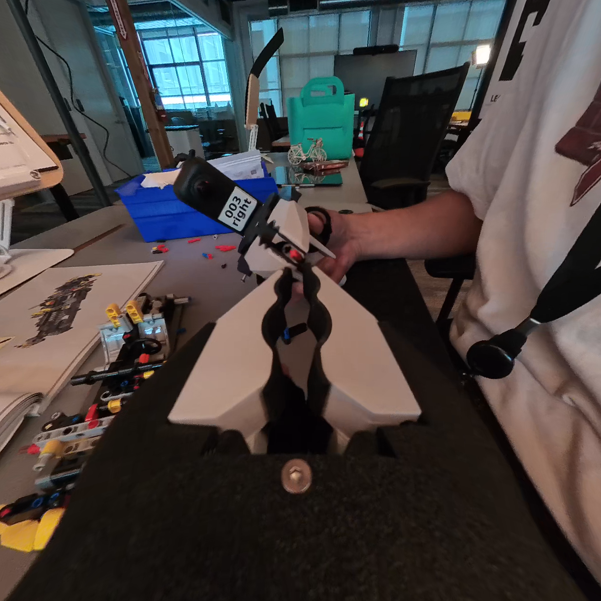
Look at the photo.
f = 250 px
The point at (416, 97) is at a depth of 107cm.
The depth of the point at (116, 241) is 52cm.
The point at (447, 517) is at a depth of 4cm.
The estimated distance from the point at (496, 363) to the point at (506, 136) is 25cm.
